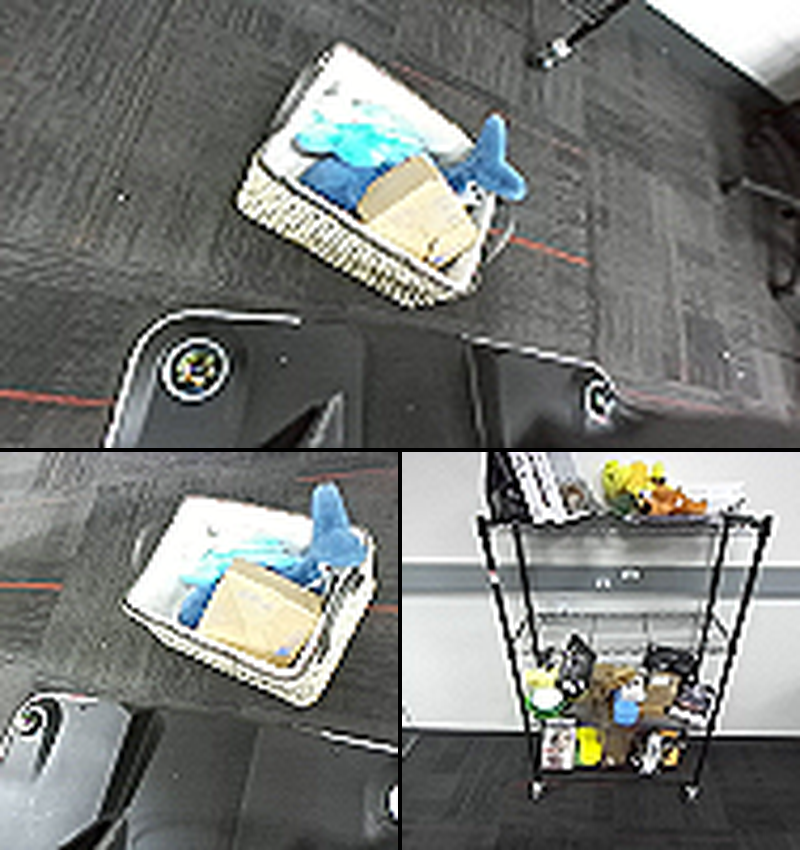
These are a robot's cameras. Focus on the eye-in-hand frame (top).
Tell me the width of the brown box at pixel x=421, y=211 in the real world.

~11.8 cm

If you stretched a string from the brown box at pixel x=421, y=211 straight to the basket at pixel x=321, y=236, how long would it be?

~16.4 cm

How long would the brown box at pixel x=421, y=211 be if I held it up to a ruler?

~19.6 cm

